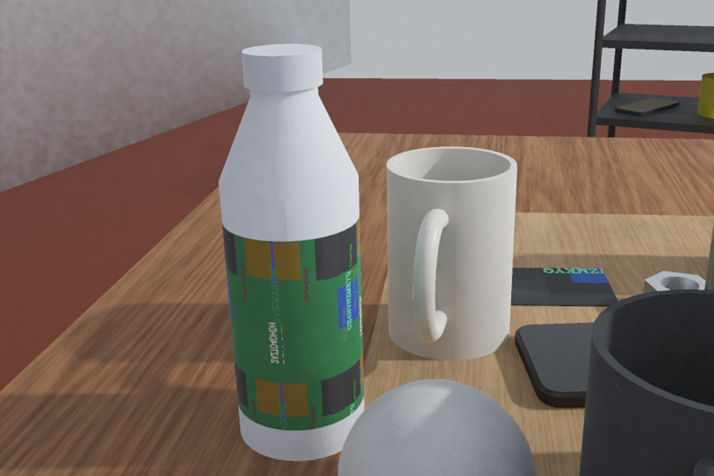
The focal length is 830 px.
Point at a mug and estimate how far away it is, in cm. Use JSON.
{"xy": [461, 253], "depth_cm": 40.1}
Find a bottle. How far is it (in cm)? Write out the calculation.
Position in the image: (292, 262)
Edges: (284, 44), (297, 461)
Size in pixels = sqrt((297 - 284)**2 + (461 - 44)**2) = 417 px
Actual size ~ 17.0 cm
Distance = focal length * actual size / size in pixels = 830 * 17.0 / 417 = 33.8 cm
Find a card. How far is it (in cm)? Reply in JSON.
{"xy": [561, 287], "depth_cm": 49.9}
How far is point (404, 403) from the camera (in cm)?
26.7
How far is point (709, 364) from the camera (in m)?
0.283
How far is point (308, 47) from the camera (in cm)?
31.5
